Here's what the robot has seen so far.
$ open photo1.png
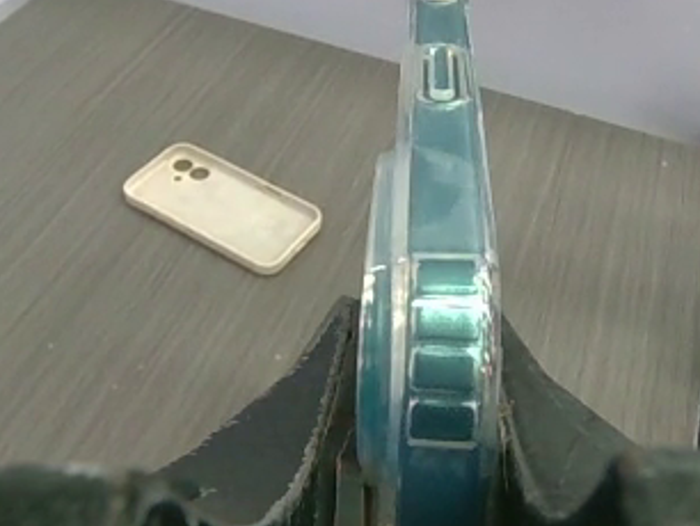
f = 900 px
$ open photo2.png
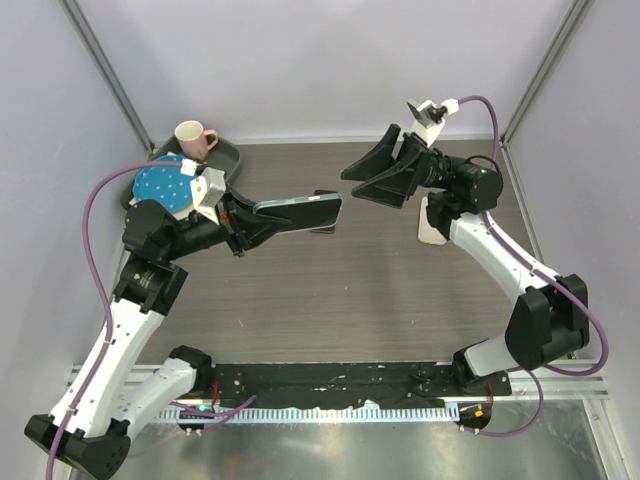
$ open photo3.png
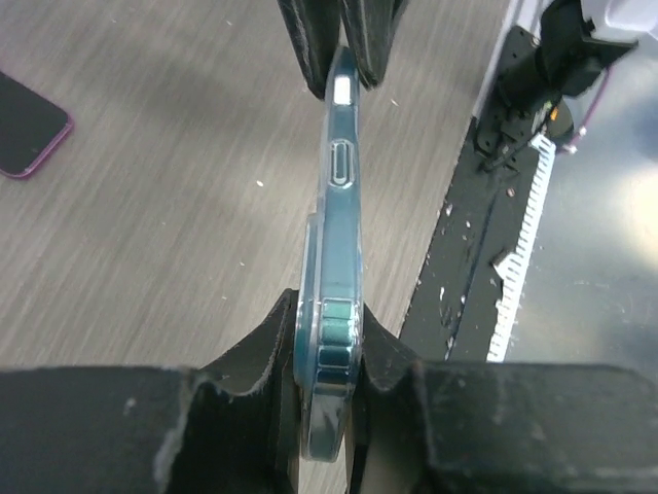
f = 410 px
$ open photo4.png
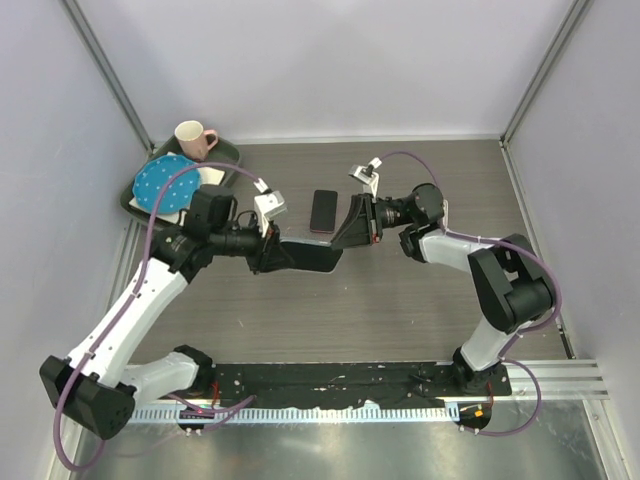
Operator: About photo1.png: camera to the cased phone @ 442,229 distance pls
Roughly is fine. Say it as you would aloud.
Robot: eighty-eight millimetres
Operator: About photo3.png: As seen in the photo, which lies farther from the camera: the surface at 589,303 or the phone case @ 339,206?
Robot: the surface at 589,303
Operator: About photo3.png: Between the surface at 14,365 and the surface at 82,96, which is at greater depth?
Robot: the surface at 82,96
